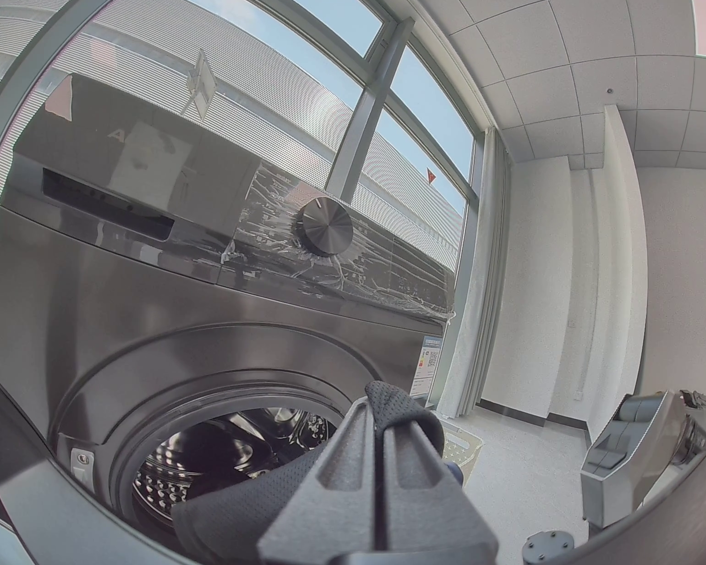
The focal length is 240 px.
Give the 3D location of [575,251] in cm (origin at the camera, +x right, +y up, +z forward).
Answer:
(233.7, 30.8, 187.4)

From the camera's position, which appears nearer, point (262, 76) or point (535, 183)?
point (262, 76)

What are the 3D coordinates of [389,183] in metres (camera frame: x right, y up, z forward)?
(0.223, 0.615, 1.404)

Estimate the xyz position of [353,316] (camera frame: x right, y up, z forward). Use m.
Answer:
(0.001, -0.039, 0.272)

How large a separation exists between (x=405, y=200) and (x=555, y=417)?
99.09 inches

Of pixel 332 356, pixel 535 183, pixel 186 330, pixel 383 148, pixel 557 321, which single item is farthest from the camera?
pixel 535 183

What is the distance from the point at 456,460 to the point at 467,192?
2.145 meters

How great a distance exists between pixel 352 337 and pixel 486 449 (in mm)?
1771

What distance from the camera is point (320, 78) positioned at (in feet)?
3.423

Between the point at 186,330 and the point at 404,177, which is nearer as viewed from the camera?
the point at 186,330

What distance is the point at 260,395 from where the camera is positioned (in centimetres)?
21.5

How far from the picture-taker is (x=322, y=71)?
3.408 ft

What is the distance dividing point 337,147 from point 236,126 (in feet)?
1.784

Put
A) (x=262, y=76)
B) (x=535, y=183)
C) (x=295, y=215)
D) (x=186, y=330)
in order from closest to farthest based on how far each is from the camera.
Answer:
(x=186, y=330) < (x=295, y=215) < (x=262, y=76) < (x=535, y=183)

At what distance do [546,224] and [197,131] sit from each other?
2.867 meters

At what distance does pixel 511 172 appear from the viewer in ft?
7.757

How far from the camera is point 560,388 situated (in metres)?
1.716

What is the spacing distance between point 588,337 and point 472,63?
9.158ft

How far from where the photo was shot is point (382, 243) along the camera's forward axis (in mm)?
296

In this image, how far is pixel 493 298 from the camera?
1.992 meters

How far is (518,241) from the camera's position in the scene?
85.30 inches

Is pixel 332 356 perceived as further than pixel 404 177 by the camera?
No

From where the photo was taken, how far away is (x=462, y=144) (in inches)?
79.33
